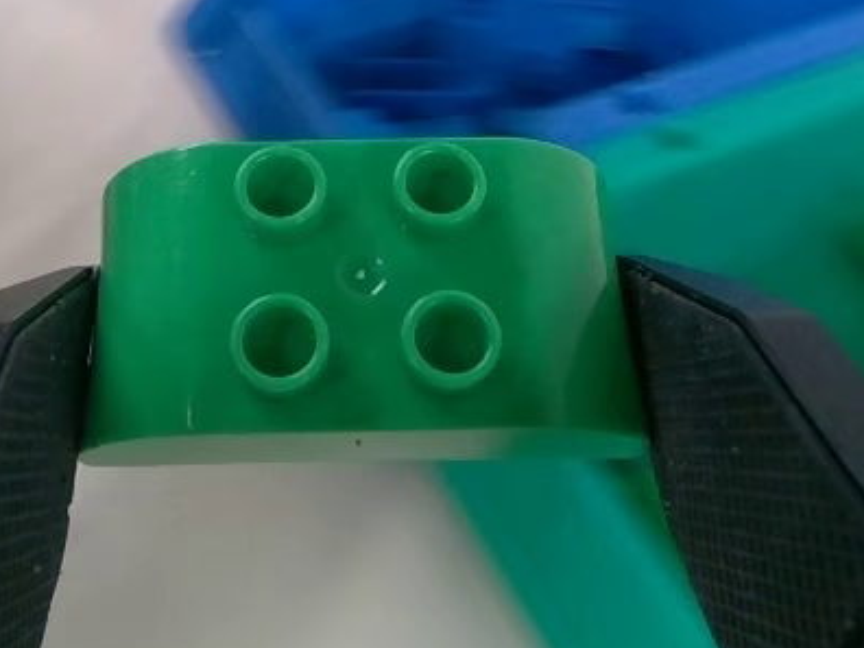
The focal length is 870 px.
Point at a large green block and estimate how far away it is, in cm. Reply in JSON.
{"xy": [361, 297], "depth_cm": 8.9}
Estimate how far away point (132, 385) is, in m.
0.091
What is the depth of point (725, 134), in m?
0.168
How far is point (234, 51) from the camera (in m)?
0.231
